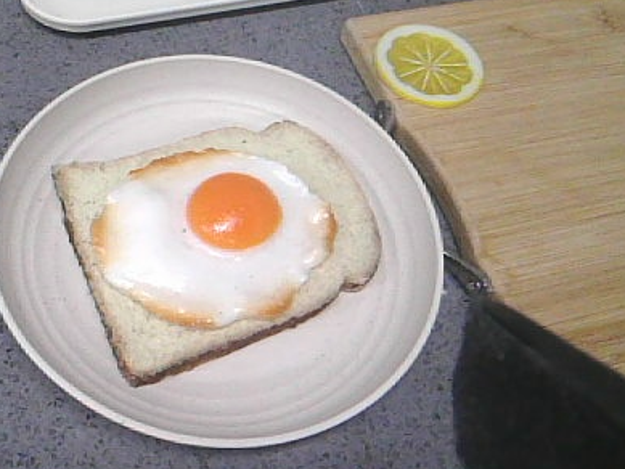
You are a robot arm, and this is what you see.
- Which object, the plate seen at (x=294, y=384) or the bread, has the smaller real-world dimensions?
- The bread
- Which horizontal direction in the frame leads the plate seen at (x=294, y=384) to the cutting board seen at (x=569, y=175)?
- Right
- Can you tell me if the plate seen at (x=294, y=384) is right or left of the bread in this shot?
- Right
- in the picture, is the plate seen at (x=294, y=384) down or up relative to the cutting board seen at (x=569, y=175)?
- Down
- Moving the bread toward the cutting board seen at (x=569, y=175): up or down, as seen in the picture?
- Up
